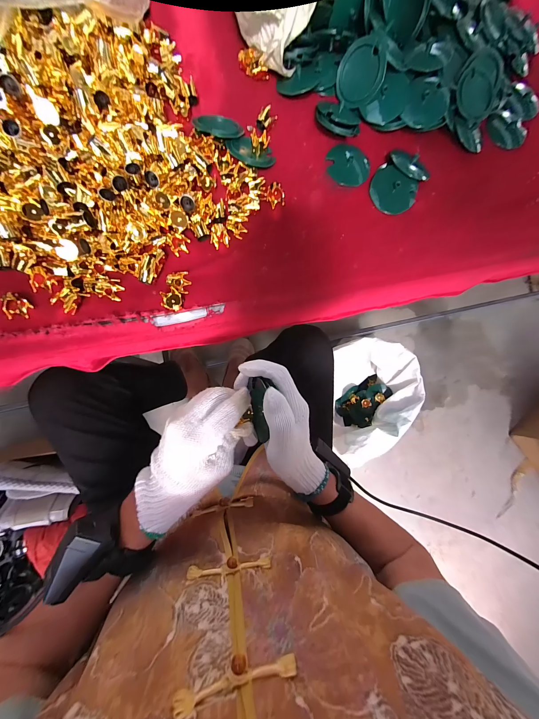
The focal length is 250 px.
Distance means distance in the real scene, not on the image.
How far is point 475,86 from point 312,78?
268 millimetres

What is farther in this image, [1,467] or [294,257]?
[1,467]

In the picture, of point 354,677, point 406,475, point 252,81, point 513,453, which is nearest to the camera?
point 354,677

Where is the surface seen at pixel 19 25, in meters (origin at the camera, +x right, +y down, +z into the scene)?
(-0.317, -0.424, 0.317)

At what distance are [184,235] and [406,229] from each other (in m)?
0.357

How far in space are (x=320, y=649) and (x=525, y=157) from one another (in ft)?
2.582

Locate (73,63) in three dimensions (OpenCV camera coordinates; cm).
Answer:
(-26.3, -39.6, 33.5)

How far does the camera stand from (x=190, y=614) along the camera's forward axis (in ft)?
0.686

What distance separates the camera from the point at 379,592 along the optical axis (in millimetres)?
228

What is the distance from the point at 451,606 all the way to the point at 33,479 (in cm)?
79.5

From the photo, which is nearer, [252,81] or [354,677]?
[354,677]

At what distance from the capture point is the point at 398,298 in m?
0.489

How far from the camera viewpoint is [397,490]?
1.087 meters

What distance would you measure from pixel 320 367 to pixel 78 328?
1.341 feet

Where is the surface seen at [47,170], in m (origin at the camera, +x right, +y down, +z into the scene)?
(-0.275, -0.233, 0.309)

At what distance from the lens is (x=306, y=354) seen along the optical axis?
0.525 metres

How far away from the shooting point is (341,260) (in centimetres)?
40.1

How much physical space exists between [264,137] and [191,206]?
0.165 meters

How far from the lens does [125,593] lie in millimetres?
237

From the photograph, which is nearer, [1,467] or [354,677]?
[354,677]

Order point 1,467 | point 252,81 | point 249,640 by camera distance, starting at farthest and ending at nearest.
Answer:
point 1,467, point 252,81, point 249,640

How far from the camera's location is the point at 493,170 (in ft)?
1.512

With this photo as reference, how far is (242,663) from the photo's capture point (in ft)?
0.545
